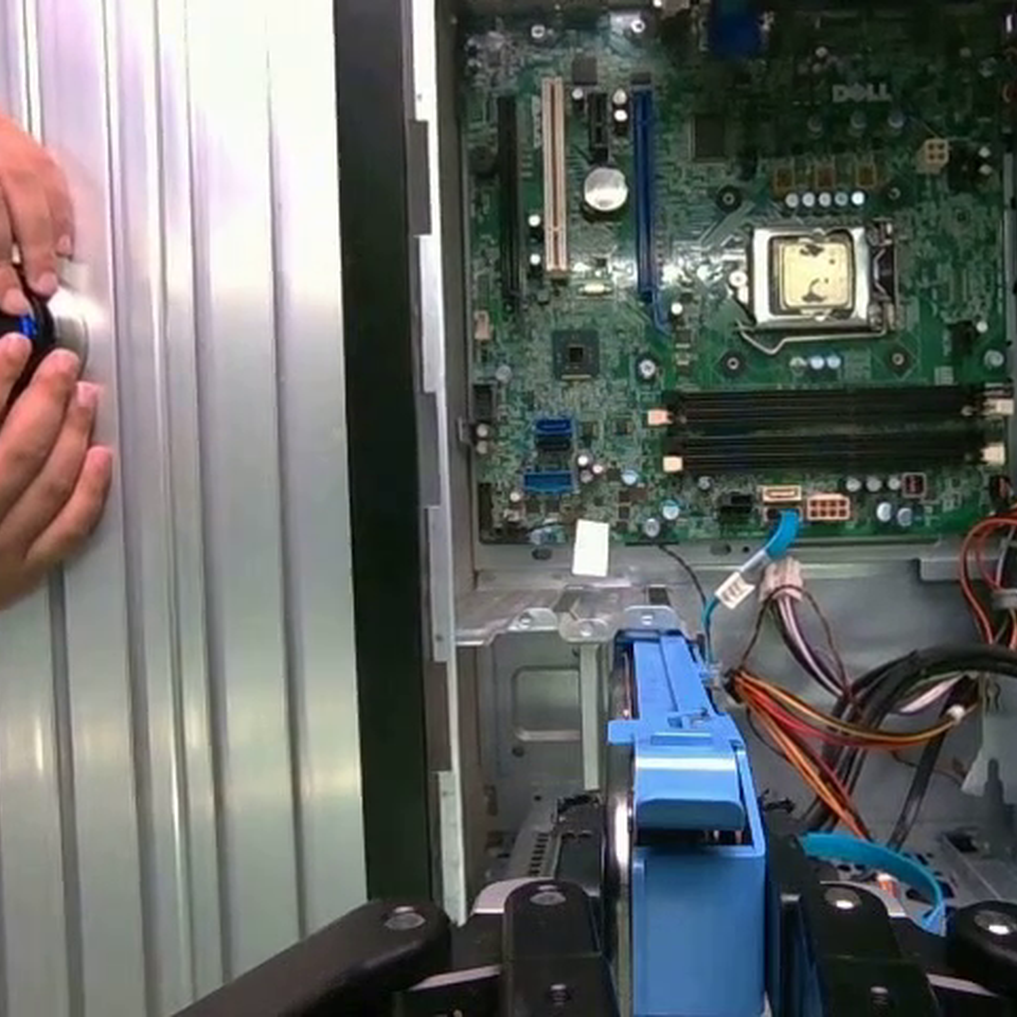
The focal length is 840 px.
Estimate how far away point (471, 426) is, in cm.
38.4
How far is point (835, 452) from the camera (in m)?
0.380
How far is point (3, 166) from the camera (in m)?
0.369
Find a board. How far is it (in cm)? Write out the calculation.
Location: (812, 132)
Edges: (470, 282), (1004, 270)
Size in pixels = sqrt((1004 - 470)^2 + (282 - 270)^2) = 534 px
Real size: about 24.6 cm
Distance = focal length * real size / size in pixels = 840 * 24.6 / 534 = 38.7 cm
